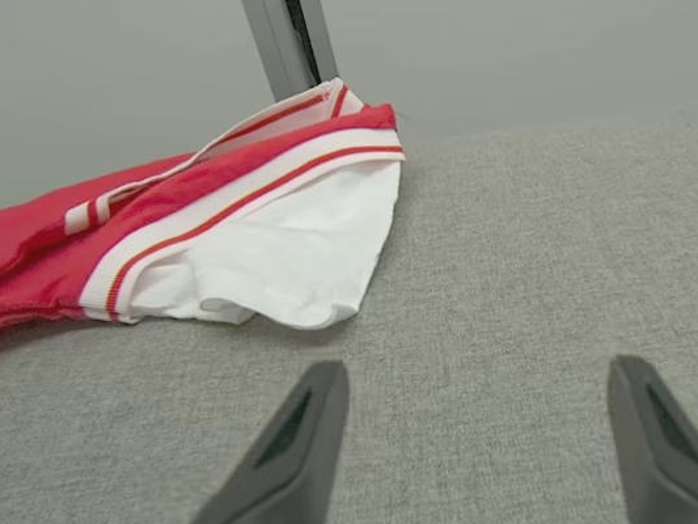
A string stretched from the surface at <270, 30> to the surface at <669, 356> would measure 21 inches.
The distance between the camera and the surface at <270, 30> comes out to 25 inches.
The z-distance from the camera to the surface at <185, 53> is 25 inches.
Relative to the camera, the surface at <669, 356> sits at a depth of 7 inches.
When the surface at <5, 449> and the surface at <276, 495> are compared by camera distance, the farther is the surface at <5, 449>.
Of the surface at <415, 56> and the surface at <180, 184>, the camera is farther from the surface at <415, 56>.
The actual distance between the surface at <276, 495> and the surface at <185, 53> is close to 25 inches.
